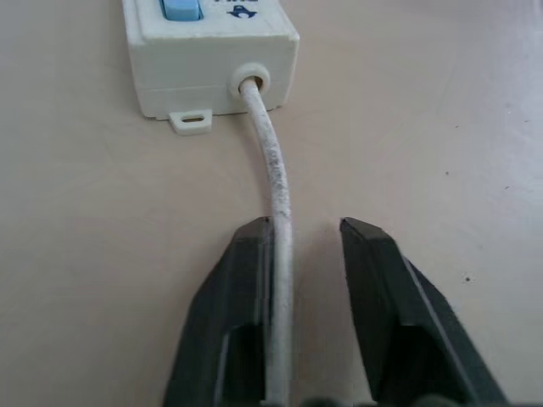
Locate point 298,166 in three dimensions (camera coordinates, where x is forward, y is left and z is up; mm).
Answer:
(122, -10, 14)

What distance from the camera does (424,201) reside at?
0.409ft

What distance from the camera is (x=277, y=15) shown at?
11.7cm

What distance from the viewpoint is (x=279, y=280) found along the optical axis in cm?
8.6

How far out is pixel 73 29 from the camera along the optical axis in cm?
14.5

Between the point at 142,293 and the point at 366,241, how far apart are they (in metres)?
0.059

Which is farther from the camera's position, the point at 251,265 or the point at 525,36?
the point at 525,36

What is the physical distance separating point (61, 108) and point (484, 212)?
0.162 metres

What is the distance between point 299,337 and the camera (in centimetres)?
8.5

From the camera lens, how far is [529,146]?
156 millimetres

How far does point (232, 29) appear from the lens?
4.26 inches

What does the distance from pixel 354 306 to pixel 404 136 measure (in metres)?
0.092

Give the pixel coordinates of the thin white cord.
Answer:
(276, 178)

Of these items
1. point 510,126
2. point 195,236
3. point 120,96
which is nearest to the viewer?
point 195,236

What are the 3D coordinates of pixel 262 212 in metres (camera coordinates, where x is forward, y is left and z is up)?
(0.108, 0.003, -0.002)

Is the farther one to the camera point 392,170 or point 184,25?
point 392,170

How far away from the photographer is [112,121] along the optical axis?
121 mm

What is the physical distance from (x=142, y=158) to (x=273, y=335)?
0.073 m
